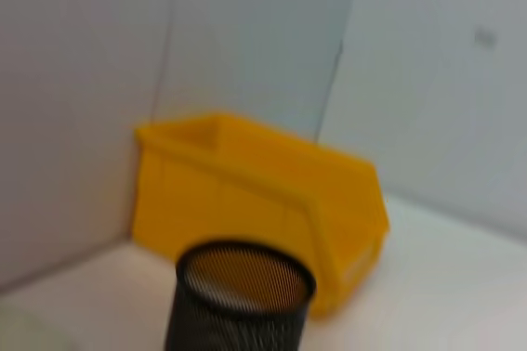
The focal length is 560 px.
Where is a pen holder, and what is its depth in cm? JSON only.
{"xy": [242, 294], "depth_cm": 37.4}
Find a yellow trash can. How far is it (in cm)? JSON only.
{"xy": [260, 202], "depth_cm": 45.9}
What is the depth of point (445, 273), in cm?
62.6
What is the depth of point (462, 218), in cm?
80.9
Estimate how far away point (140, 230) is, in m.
0.533
